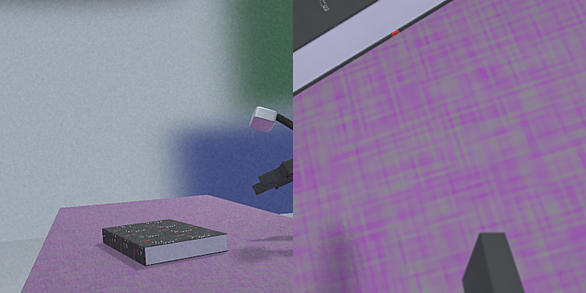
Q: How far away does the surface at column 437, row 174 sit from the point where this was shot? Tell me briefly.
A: Estimated at 218 mm.
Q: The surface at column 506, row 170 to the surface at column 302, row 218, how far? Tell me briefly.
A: roughly 84 mm
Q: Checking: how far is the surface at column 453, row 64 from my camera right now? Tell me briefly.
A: 235 mm, roughly.
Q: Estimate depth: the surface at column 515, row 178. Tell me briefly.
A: 213 mm or so.
